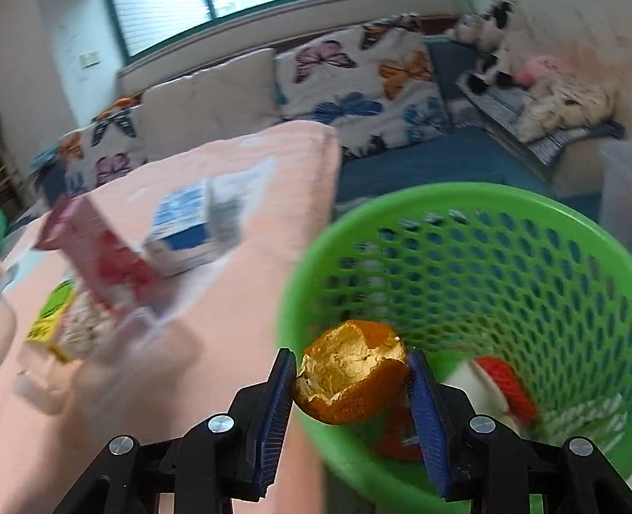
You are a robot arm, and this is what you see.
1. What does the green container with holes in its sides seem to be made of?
Plastic
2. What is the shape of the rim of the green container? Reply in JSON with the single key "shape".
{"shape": "round"}
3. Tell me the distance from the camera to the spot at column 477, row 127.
112.5 cm
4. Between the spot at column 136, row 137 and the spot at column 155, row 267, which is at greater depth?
the spot at column 136, row 137
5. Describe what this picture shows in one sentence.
A black gripper holds a piece of orange peel over a green basket beside a table with packages on it, with a blue sofa and butterfly-print cushions in the background.
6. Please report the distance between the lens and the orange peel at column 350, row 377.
10.5 cm
